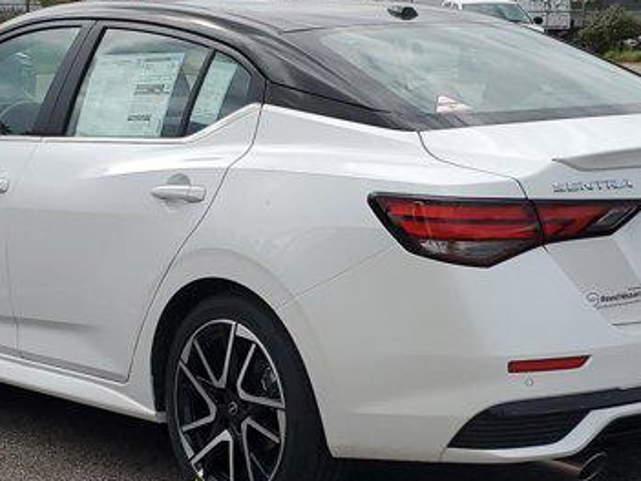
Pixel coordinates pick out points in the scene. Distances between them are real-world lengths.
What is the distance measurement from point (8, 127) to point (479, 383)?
2.24 m

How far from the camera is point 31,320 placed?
482cm

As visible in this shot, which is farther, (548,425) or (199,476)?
(199,476)

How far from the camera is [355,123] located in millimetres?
4021

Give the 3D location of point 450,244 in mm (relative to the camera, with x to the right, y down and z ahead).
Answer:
(324, 9, 3635)

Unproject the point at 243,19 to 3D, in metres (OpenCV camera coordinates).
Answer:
(-0.24, -0.70, 4.61)

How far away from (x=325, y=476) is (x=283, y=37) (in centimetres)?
134

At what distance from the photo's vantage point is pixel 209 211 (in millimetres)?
4172

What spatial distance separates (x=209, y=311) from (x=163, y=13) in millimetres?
1124

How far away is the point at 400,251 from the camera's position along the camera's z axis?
3691 mm

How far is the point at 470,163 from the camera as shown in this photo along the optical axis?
148 inches

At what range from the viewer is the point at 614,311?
3712mm

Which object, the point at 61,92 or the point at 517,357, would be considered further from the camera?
the point at 61,92

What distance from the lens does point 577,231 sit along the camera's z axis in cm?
367

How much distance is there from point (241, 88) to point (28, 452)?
1538 millimetres

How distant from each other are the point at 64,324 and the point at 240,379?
2.73ft

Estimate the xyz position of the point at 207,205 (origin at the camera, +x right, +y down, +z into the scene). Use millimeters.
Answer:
(-327, -100, 4191)

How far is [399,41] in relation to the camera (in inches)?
182

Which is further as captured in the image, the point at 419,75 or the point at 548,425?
the point at 419,75

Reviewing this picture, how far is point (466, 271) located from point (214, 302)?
2.86 feet

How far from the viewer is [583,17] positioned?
58796 mm
